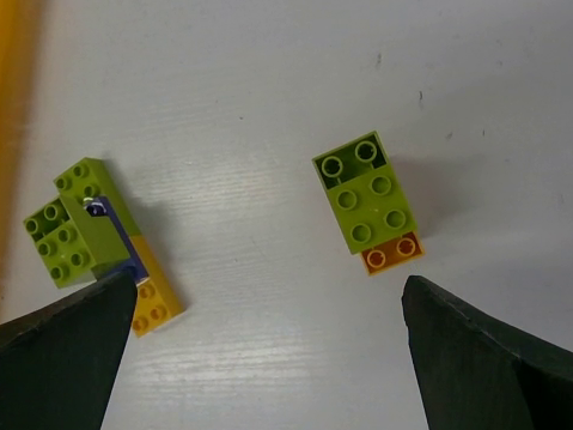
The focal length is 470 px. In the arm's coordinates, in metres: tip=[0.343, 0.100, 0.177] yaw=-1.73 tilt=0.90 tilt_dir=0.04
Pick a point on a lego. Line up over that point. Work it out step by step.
Lego: pixel (402, 248)
Spot straight below the gripper: (338, 255)
Gap right in the picture ≈ 0.041 m
Gap up in the picture ≈ 0.008 m
Picture right, in the arm's axes = (cos(yaw), sin(yaw)) = (cos(-1.73), sin(-1.73)) = (-0.159, -0.987)
Picture up, in the arm's axes = (-sin(yaw), cos(yaw)) = (0.987, -0.159)
Move = gap right * picture right + gap up * picture up = 0.041 * (-0.159, -0.987) + 0.008 * (0.987, -0.159) = (0.001, -0.042) m
New position = tip + move = (0.343, 0.100) + (0.001, -0.042) = (0.344, 0.058) m
Length of the move = sqrt(0.001^2 + (-0.042)^2) = 0.042 m
Lined up before moving (within 0.02 m)? 0.042 >= 0.02, so no
